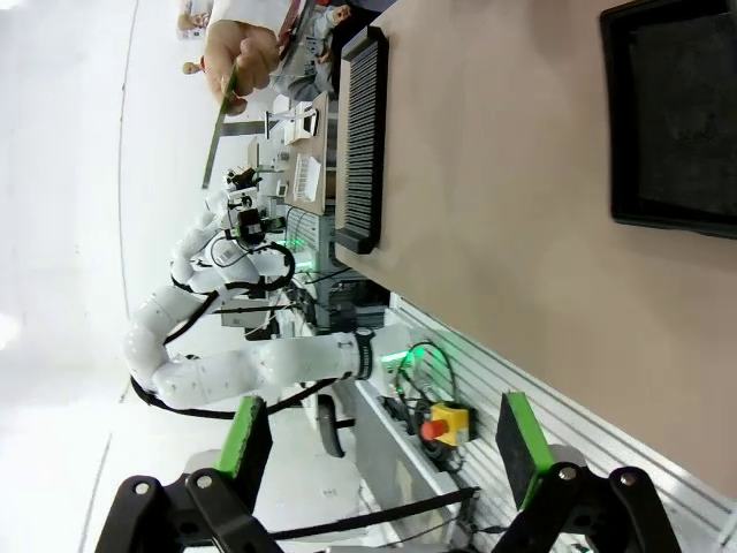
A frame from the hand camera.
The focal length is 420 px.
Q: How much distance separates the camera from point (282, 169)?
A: 277.1 centimetres from the camera.
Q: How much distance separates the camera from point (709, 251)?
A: 23.5 centimetres from the camera.
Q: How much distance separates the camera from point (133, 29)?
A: 354.3 centimetres from the camera.
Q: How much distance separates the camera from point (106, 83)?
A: 366.2 centimetres from the camera.
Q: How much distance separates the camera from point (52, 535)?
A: 210.9 centimetres from the camera.
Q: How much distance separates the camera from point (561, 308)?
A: 39.8 centimetres from the camera.
